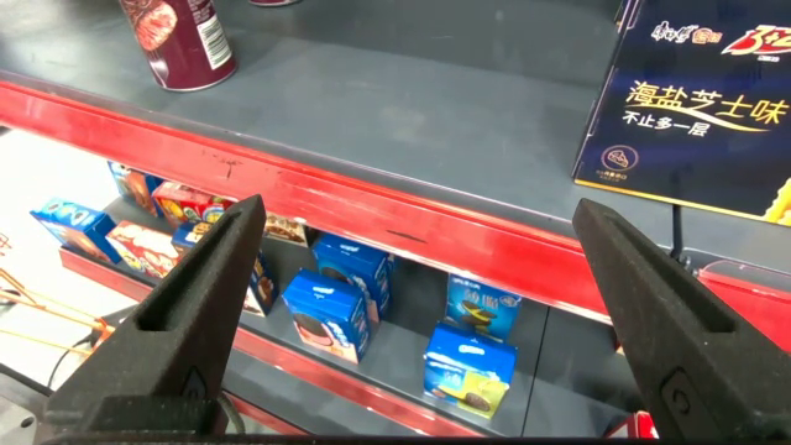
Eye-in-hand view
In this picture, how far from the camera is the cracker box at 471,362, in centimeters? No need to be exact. ~46 centimeters
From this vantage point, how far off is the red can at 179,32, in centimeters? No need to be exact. ~29 centimeters
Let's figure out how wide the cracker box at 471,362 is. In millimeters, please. ~99 millimeters
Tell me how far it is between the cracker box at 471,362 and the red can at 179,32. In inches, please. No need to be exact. ~17 inches
